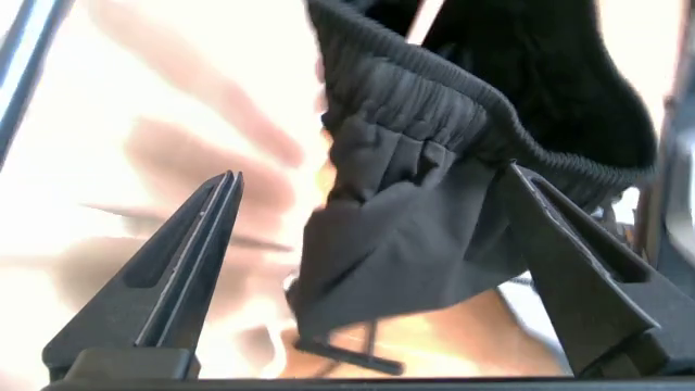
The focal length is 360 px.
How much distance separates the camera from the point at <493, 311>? 119.9 centimetres.
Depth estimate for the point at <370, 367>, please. 126.2 centimetres.
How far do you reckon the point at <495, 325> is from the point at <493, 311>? 4.6 centimetres.
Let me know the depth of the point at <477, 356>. 118.2 centimetres.
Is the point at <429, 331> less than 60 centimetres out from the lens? No.
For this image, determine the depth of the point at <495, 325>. 118.5 centimetres.
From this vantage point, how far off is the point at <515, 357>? 114.5 centimetres.
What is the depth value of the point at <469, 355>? 118.9 centimetres.
